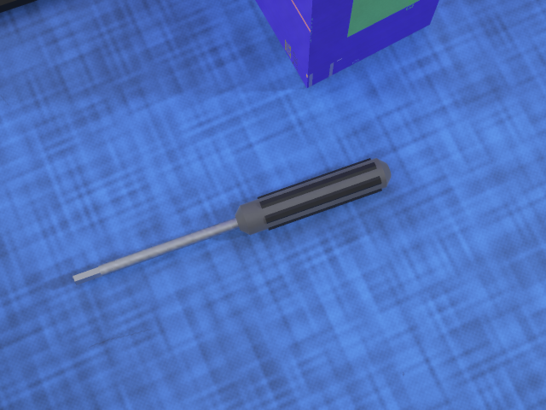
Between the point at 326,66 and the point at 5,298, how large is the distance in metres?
0.148

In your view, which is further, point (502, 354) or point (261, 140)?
point (261, 140)

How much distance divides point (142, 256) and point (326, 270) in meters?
0.068

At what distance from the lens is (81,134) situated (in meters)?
0.316

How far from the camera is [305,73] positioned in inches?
12.04

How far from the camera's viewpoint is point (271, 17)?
314 mm

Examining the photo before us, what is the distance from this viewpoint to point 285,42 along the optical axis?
0.313 metres

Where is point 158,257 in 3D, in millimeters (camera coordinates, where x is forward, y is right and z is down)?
(304, -43, 20)

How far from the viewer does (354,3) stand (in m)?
0.266

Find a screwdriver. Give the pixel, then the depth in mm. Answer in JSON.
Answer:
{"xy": [270, 211], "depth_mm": 295}

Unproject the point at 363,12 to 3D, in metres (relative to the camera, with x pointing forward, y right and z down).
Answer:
(0.276, 0.031, -0.065)

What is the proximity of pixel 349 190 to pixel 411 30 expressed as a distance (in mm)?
71

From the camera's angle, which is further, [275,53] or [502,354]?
[275,53]

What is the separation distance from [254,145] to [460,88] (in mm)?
84

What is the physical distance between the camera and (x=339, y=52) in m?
0.300

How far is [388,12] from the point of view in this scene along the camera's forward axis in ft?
0.944

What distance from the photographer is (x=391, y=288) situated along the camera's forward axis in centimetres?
30.0
